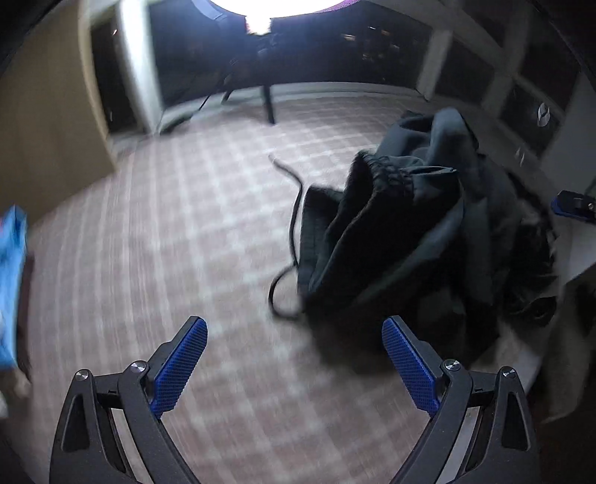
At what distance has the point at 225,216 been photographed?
251 millimetres

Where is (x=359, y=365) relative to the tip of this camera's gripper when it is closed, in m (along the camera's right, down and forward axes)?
(0.055, 0.063, 0.043)

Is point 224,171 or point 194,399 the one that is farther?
point 224,171

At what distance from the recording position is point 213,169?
29.5 centimetres

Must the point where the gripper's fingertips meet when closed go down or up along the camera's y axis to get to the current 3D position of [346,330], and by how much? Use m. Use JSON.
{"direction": "down", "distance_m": 0.035}

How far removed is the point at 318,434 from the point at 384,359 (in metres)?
0.087

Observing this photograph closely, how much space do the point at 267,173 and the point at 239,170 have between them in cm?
4.1

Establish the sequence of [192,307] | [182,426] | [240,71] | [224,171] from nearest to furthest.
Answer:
[182,426]
[192,307]
[224,171]
[240,71]

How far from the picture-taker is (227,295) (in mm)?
202

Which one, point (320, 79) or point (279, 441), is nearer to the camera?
point (279, 441)

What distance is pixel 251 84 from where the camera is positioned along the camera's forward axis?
16.61 inches

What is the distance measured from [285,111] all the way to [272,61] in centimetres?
15.9

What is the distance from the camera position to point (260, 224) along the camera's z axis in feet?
0.809

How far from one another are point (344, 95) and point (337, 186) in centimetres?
38.1

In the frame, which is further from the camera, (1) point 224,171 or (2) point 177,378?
(1) point 224,171

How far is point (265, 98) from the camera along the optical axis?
0.341 m

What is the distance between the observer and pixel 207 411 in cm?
14.5

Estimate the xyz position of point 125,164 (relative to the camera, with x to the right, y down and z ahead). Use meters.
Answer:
(-0.310, -0.160, 0.313)

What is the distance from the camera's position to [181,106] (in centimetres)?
38.9

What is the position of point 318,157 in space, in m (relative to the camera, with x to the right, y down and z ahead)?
(0.035, -0.139, 0.317)

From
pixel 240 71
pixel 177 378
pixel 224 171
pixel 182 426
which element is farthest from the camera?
pixel 240 71

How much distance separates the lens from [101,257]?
8.39 inches

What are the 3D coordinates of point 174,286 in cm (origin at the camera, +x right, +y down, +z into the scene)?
(-12.0, 3.4, 20.3)

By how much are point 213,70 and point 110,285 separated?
0.458 metres

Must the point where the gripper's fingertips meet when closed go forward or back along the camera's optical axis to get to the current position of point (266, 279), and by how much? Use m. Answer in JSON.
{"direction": "forward", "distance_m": 0.082}

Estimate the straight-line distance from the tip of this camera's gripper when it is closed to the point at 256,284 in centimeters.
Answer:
8.7

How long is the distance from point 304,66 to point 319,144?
0.995 ft
